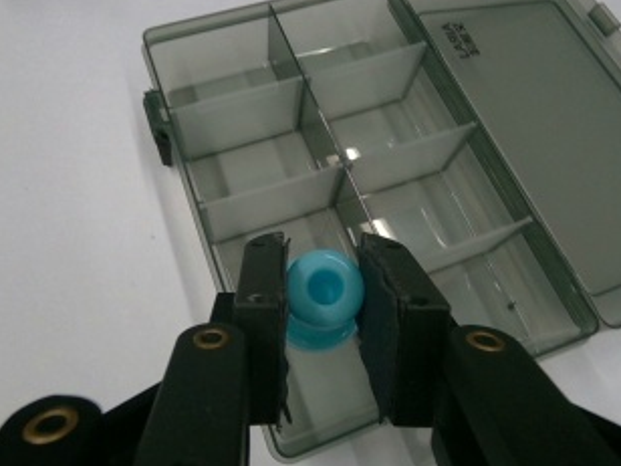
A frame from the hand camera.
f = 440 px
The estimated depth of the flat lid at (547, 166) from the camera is 24 cm.
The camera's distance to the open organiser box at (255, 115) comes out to 21 cm.
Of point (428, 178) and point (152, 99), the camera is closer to point (152, 99).
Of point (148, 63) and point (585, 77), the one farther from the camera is point (585, 77).
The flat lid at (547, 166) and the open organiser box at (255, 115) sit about 16 cm from each other.
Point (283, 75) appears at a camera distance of 23 cm.
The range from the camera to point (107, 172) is 22 cm.
